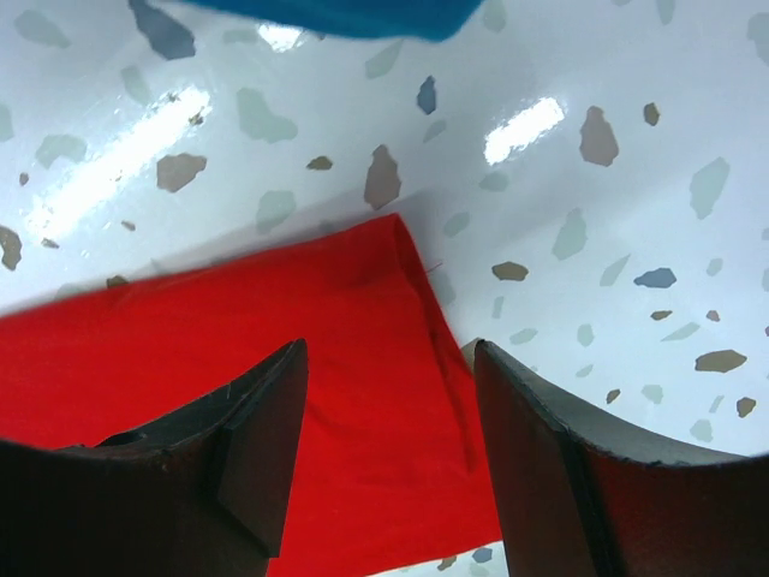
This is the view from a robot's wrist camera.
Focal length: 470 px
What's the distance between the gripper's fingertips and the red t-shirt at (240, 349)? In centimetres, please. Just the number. 8.5
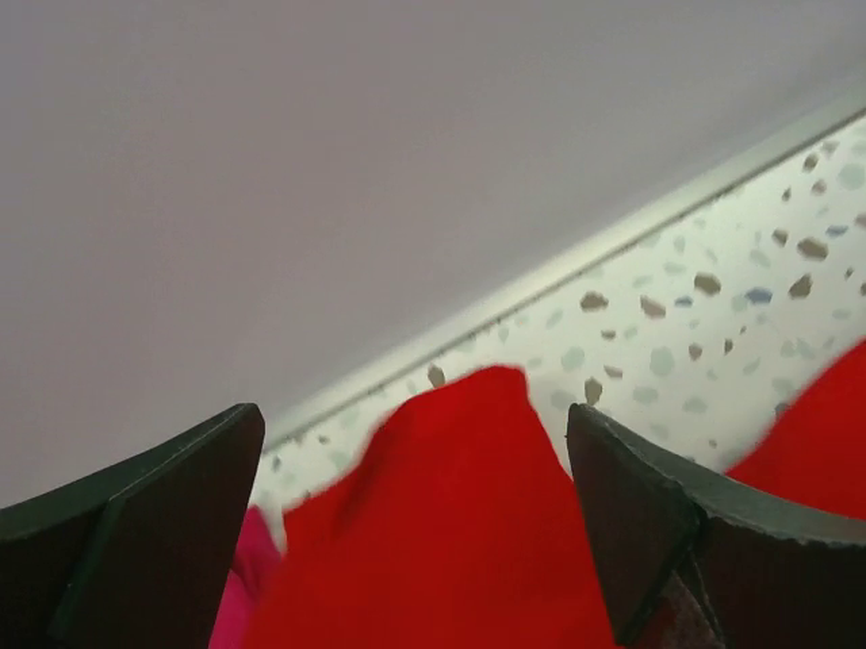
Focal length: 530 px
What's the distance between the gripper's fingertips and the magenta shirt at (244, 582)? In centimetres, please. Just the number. 25.7
